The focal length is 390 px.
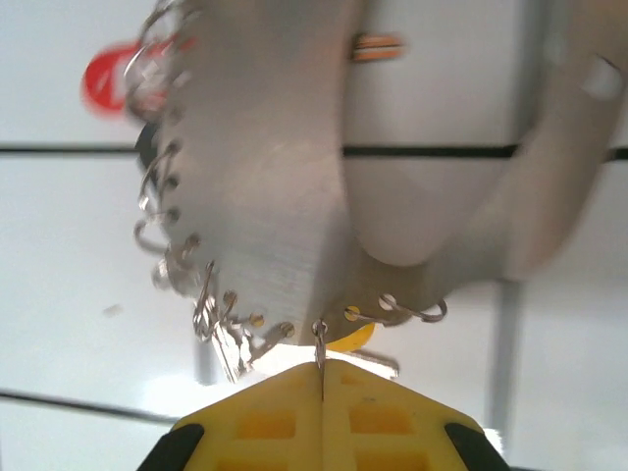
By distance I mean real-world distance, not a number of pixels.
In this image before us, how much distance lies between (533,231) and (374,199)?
0.046 m

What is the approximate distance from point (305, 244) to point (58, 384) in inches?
4.79

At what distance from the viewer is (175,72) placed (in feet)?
0.379

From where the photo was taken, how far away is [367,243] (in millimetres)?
122

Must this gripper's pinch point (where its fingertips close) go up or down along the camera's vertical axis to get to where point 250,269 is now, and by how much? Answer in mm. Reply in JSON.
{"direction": "up", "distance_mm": 26}

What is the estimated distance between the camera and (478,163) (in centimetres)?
11.2

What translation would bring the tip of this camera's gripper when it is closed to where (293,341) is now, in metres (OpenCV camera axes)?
(-0.008, -0.004, 0.022)

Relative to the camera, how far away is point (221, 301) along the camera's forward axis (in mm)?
118

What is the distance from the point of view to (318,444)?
0.190 ft

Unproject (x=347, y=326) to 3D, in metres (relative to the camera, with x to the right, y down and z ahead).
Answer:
(0.010, 0.026, 0.114)

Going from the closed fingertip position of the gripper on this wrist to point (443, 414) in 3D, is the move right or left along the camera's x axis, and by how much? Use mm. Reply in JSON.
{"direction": "right", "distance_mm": 20}

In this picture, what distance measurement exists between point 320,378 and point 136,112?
106mm

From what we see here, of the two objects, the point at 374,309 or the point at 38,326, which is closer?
the point at 374,309

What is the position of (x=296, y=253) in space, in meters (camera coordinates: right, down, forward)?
(-0.005, 0.004, 0.113)

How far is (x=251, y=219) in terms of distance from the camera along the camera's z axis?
11.4 cm

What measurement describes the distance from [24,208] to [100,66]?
62 mm

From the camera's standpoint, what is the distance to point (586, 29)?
0.102 meters

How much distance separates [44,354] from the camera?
0.153m

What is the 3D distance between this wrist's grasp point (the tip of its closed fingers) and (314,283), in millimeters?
30

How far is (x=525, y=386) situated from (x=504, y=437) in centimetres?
1.8

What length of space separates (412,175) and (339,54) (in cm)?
4.1

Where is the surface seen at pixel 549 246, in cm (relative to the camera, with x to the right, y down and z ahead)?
(6.8, 0.2, 11.0)

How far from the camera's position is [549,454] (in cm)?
11.9

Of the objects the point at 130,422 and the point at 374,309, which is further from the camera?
the point at 130,422
